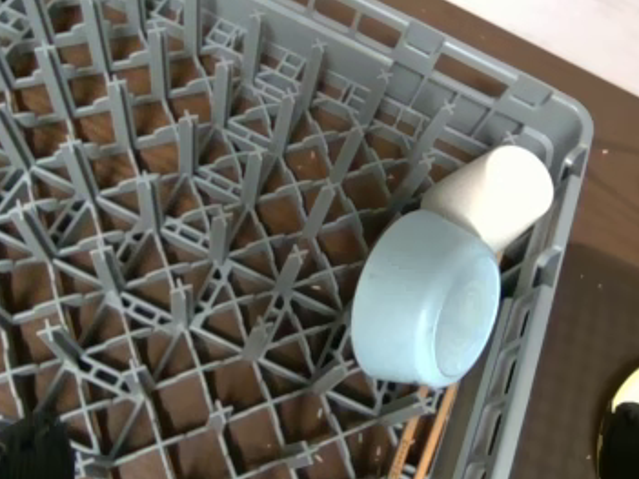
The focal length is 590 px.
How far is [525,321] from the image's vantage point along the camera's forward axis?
1.305 feet

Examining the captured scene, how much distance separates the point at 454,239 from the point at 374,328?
0.074 meters

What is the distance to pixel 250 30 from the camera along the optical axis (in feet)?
1.647

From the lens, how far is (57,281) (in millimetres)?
421

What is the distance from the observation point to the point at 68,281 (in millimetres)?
425

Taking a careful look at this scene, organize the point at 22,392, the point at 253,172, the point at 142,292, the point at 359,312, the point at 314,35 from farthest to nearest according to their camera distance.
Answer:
the point at 314,35 → the point at 253,172 → the point at 142,292 → the point at 22,392 → the point at 359,312

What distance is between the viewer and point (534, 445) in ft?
1.462

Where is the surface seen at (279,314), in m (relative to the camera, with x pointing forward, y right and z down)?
(0.438, -0.029, 0.055)

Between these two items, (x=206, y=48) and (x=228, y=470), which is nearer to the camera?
(x=228, y=470)

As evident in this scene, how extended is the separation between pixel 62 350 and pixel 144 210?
0.111m

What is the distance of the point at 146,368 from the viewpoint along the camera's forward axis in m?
0.406

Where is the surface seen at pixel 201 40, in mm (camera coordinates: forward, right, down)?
(518, -104, -174)

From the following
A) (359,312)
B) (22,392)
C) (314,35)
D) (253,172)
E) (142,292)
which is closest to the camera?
(359,312)

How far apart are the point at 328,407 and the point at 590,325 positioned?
0.784 feet

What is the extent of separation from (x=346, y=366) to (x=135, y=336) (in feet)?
0.488

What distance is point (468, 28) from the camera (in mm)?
610

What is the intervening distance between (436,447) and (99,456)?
22.6 centimetres

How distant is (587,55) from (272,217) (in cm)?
38.0

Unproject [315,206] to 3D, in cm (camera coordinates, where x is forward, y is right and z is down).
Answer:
(46.1, -0.3, -2.6)

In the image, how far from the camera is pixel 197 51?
1.702ft

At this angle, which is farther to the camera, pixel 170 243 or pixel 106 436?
pixel 170 243

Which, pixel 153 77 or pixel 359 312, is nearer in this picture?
pixel 359 312

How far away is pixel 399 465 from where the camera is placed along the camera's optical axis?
1.326 ft
